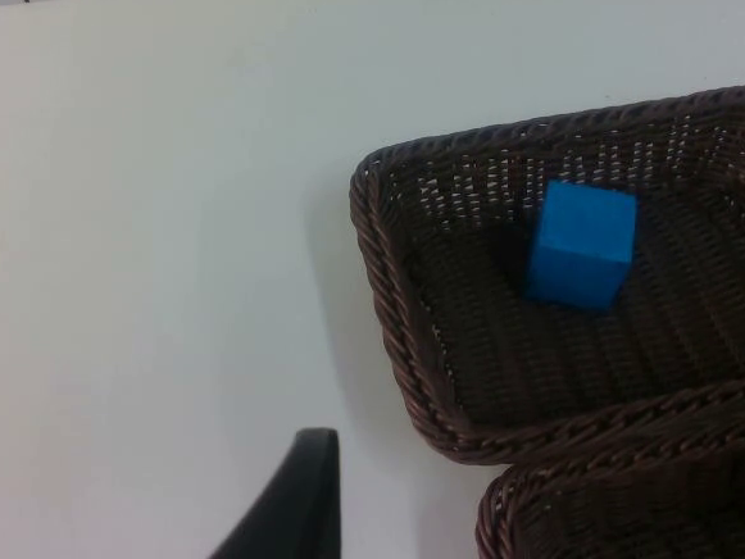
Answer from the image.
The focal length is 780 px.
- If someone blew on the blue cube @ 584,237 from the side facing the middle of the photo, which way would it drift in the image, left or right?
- Right
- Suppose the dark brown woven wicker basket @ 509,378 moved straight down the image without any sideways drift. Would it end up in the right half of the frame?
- Yes
